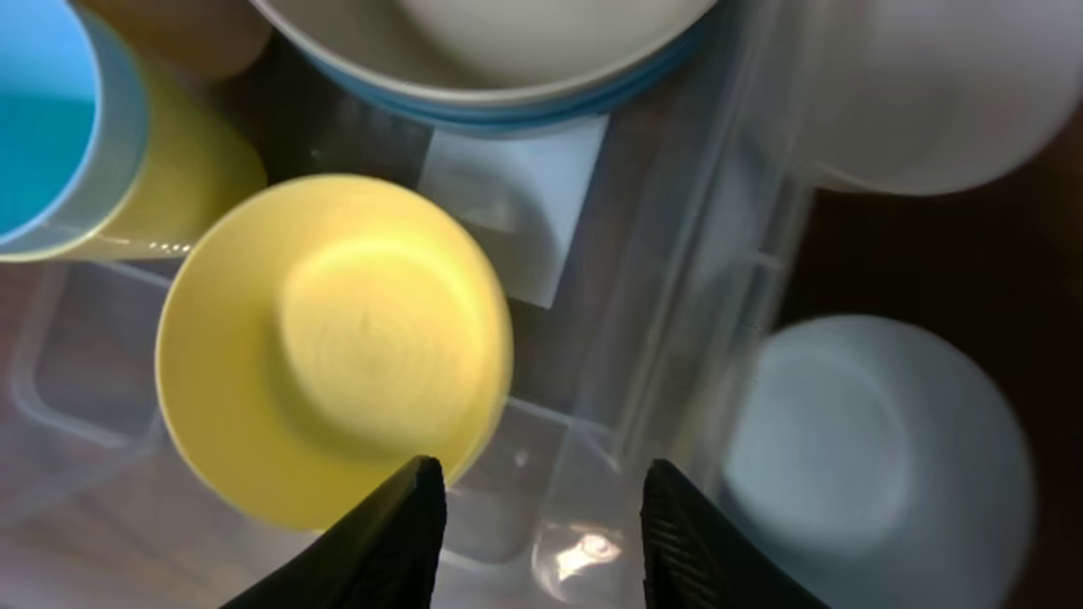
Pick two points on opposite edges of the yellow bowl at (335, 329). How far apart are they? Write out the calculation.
True size ≈ 11.2 cm
Edge pixels: (163, 407), (498, 285)
Size in pixels = √((498 - 163)² + (407 - 285)²) = 357 px
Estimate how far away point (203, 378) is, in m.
0.180
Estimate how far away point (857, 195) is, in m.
0.240
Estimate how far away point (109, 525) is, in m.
0.245
